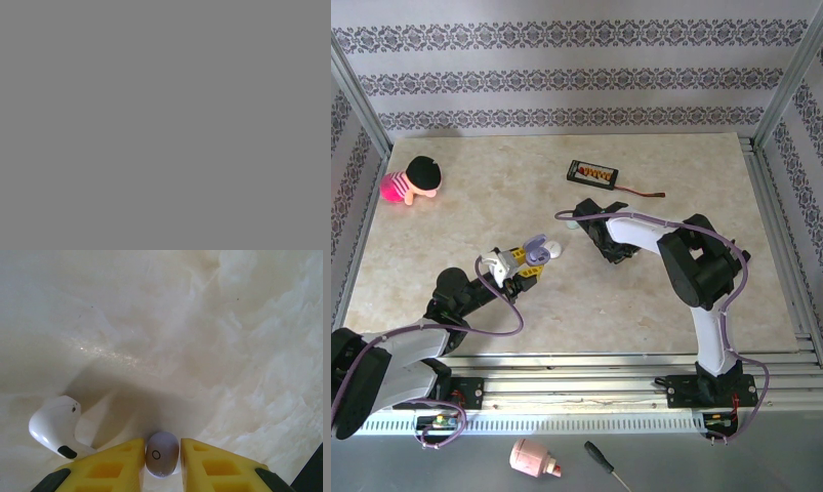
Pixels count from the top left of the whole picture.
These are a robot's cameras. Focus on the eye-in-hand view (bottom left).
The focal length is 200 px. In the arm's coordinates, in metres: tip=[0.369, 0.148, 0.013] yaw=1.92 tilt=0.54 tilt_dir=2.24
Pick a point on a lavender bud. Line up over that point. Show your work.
Lavender bud: pixel (162, 453)
Where the gripper would land: (163, 447)
Offset right in the picture ≈ -0.003 m
Offset up in the picture ≈ 0.001 m
Picture right, in the arm's axes = (cos(yaw), sin(yaw)) = (cos(1.92), sin(1.92)) = (-0.342, 0.940)
Picture up, in the arm's axes = (-sin(yaw), cos(yaw)) = (-0.940, -0.342)
Move = offset right · picture right + offset up · picture up = -0.003 · (-0.342, 0.940) + 0.001 · (-0.940, -0.342) = (0.000, -0.003) m
Goal = tip + move = (0.369, 0.148) + (0.000, -0.003) = (0.369, 0.145) m
Length of the move = √(0.000² + (-0.003)²) = 0.003 m
Already lined up (within 0.02 m)? 0.003 < 0.02, so yes
